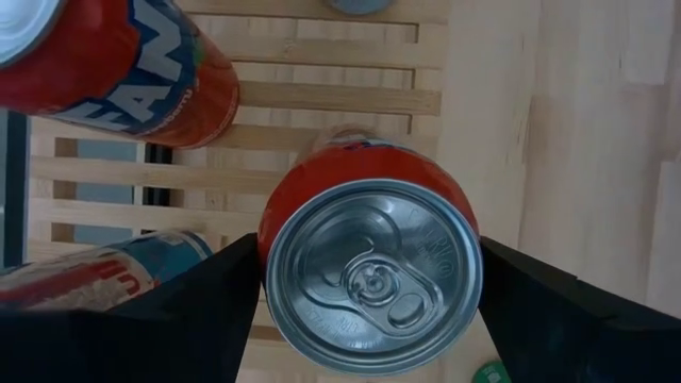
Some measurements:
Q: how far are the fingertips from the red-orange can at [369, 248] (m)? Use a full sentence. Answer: The straight-line distance between the gripper tips and the red-orange can at [369, 248] is 0.023 m.
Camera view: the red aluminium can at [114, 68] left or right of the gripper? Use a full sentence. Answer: With the gripper as reference, the red aluminium can at [114, 68] sits to the left.
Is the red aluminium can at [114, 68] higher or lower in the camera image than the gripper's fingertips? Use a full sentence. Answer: In the camera image, the red aluminium can at [114, 68] appears higher than the gripper's fingertips.
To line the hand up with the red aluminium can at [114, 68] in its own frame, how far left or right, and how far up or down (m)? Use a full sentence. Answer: The alignment correction needed for the red aluminium can at [114, 68] in the gripper's frame is 0.081 m left and 0.056 m up.
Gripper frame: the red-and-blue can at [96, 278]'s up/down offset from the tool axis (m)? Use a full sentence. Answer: To line the gripper up with the red-and-blue can at [96, 278] in its own frame, it must move 0.015 m down.
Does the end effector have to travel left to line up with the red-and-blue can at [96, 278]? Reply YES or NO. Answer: YES.
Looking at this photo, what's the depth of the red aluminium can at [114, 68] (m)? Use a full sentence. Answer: Looking through the camera, the red aluminium can at [114, 68] is about 0.106 m away.
